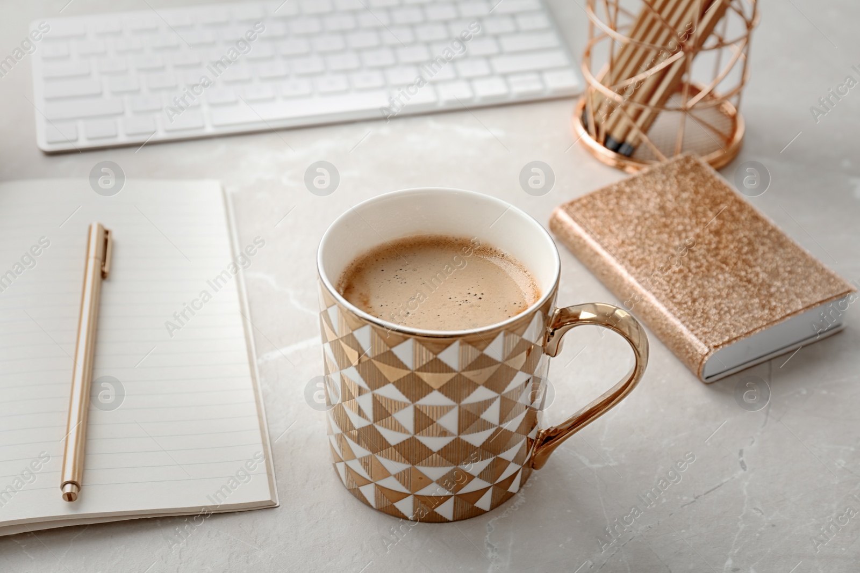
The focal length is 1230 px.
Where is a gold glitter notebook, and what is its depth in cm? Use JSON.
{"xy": [702, 266], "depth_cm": 52.2}
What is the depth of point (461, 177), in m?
0.601
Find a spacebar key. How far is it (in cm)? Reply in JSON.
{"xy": [299, 109], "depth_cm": 62.6}
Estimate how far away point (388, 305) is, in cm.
43.9
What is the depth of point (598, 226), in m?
0.543
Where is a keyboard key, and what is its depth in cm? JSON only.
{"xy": [83, 108], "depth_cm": 61.5}
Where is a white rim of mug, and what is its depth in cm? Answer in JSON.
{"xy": [437, 332], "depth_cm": 39.3}
